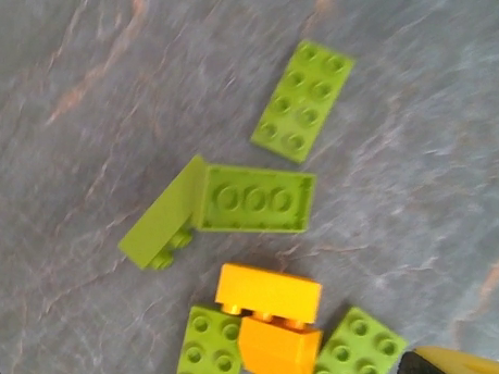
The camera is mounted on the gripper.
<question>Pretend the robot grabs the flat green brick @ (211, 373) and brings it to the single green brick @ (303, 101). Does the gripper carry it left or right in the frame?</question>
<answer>right</answer>
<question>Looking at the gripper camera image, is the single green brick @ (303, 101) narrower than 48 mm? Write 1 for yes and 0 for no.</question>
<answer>1</answer>
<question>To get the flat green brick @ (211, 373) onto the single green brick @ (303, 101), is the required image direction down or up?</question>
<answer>up</answer>
